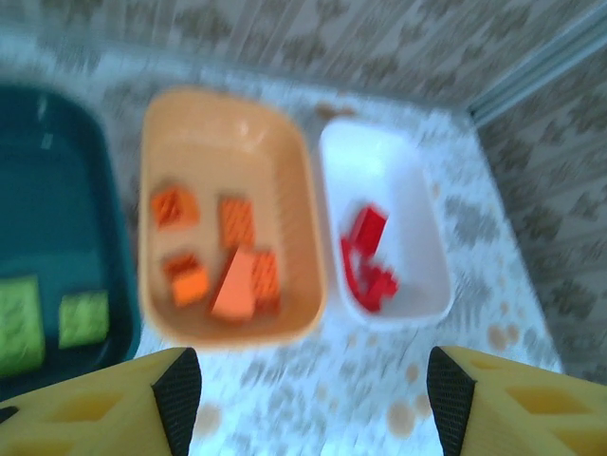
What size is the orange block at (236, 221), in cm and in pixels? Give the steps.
Actual size ≈ 5.1 cm
Edges: (235, 198), (238, 246)
Apparent size = √((238 - 235)² + (246 - 198)²) = 48 px
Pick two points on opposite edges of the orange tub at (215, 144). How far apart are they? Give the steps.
Actual size ≈ 16.2 cm
Edges: (140, 218), (316, 218)
Apparent size = 316 - 140 = 176 px
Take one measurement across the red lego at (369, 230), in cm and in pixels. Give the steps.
Actual size ≈ 3.7 cm
Edges: (353, 225), (381, 235)
Apparent size = √((381 - 353)² + (235 - 225)²) = 30 px
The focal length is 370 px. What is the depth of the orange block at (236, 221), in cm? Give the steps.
Depth = focal length × actual size / apparent size = 370 × 5.1 / 48 = 39.3 cm
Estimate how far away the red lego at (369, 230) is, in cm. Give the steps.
Depth = focal length × actual size / apparent size = 370 × 3.7 / 30 = 45.6 cm
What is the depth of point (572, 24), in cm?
58.1
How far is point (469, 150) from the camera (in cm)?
67.4
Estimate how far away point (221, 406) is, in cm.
33.3
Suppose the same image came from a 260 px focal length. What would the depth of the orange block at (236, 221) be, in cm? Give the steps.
Depth = focal length × actual size / apparent size = 260 × 5.1 / 48 = 27.6 cm
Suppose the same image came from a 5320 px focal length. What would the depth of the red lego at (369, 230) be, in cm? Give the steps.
Depth = focal length × actual size / apparent size = 5320 × 3.7 / 30 = 656.1 cm
